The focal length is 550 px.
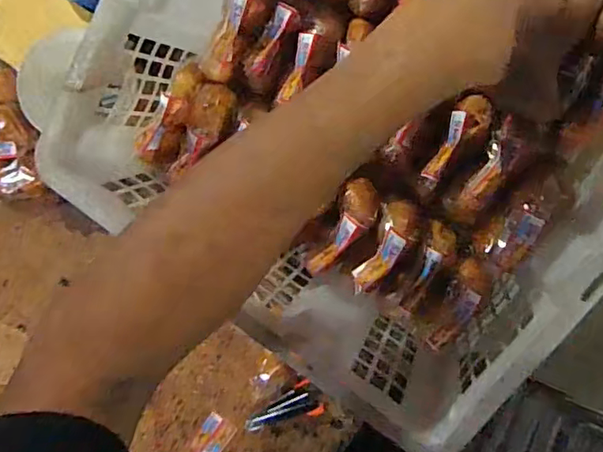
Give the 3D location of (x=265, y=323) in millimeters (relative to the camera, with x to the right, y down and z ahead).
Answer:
(-24, 65, 369)

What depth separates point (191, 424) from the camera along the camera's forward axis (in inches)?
26.70

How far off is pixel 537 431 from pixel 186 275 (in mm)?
1065

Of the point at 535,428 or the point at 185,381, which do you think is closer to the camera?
the point at 185,381

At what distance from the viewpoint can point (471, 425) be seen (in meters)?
0.34

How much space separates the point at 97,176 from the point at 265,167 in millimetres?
205

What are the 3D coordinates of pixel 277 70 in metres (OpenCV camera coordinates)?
(-0.018, -0.117, 0.417)

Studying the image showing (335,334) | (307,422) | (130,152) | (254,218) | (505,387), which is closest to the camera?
(254,218)

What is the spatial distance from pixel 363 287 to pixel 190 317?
0.15 m

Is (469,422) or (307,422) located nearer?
(469,422)

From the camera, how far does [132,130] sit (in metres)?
0.43

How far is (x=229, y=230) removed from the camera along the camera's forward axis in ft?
0.88

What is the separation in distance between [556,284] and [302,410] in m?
0.42

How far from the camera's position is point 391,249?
0.39 meters

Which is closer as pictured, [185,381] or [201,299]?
[201,299]

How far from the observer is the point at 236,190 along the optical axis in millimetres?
265

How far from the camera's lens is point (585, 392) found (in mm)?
1509

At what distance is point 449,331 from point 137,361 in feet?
0.73

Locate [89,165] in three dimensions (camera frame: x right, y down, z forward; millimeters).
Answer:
(-155, -44, 413)

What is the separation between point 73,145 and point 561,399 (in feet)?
3.34

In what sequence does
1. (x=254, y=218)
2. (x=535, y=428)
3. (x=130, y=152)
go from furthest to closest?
1. (x=535, y=428)
2. (x=130, y=152)
3. (x=254, y=218)

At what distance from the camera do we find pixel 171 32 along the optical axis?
1.389 feet

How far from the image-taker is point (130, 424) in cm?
29.8
